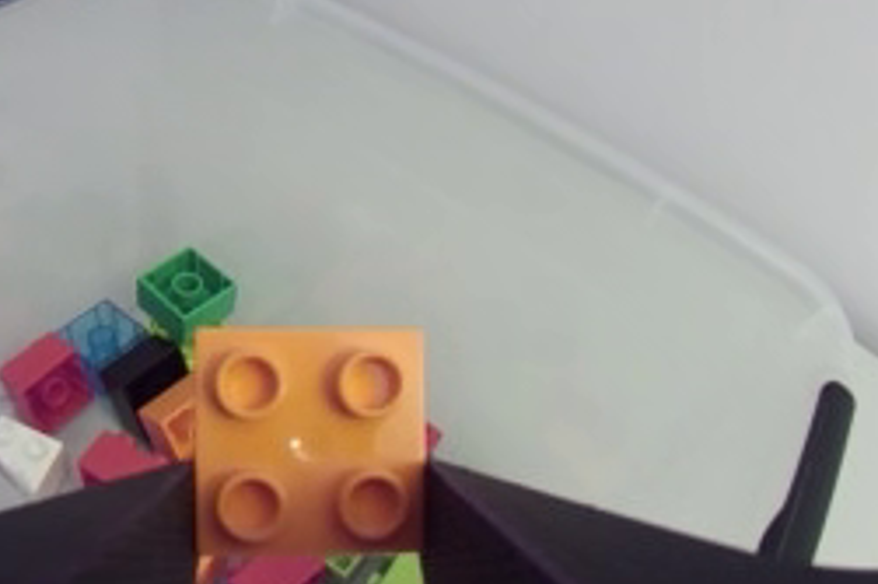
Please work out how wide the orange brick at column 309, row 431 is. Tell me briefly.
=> The real width of the orange brick at column 309, row 431 is roughly 3.0cm.
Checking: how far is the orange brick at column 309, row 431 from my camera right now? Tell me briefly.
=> Looking through the camera, the orange brick at column 309, row 431 is about 10.3cm away.
